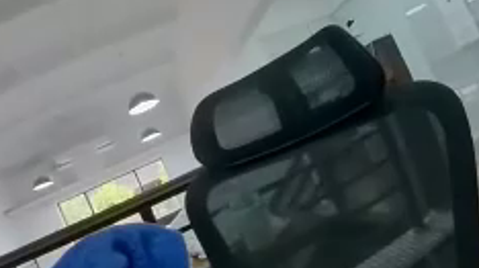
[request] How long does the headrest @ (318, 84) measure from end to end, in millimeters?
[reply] 341 millimeters
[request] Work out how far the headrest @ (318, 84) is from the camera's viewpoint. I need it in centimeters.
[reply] 48.9 centimeters
